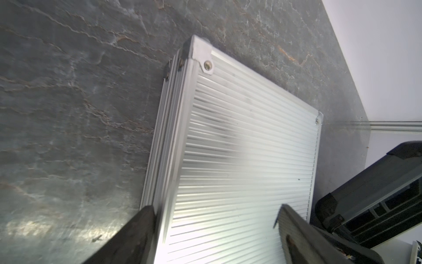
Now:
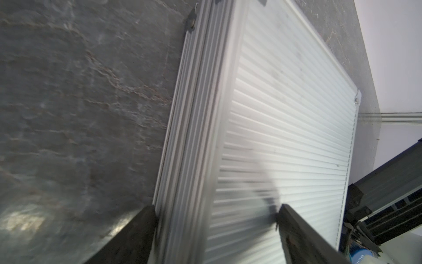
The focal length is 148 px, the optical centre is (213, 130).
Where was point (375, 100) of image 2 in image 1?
[362, 110]
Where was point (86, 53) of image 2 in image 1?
[84, 101]
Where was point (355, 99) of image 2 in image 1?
[316, 121]
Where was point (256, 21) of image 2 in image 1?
[207, 80]
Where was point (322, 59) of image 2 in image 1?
[274, 95]
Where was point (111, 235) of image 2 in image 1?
[101, 239]
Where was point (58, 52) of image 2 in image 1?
[63, 103]
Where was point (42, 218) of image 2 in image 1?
[49, 226]
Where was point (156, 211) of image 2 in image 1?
on the gripper
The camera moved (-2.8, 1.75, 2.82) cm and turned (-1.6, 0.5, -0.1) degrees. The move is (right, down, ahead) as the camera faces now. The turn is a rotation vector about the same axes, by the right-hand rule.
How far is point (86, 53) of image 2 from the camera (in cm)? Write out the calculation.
Match in image 1: (84, 101)
Lens distortion: small, but non-square pixels can throw off triangulation
Depth ≈ 8.5 cm
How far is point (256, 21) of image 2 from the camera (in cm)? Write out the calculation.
Match in image 1: (207, 80)
Lens distortion: small, but non-square pixels can throw off triangulation
Depth ≈ 7.8 cm
